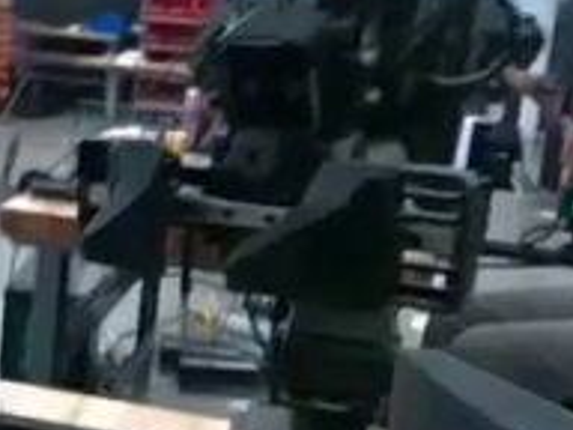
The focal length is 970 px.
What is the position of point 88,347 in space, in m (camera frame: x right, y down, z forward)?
(-0.473, 0.315, 2.252)

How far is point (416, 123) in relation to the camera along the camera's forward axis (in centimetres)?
45.5

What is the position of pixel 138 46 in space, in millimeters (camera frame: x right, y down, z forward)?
(-805, -911, 5178)

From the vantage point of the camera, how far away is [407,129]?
0.455 metres

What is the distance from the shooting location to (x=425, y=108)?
455 millimetres

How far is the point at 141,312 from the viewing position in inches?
105.53

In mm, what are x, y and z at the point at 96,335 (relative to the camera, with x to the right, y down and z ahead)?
(-465, 296, 2324)

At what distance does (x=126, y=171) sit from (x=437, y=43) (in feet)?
0.494

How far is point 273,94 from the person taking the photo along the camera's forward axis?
42.8 cm

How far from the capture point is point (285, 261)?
385 mm

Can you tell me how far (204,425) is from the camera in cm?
82.0

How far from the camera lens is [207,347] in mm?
2773

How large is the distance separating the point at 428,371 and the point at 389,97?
0.352 metres

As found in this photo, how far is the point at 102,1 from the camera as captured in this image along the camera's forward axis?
17.024ft
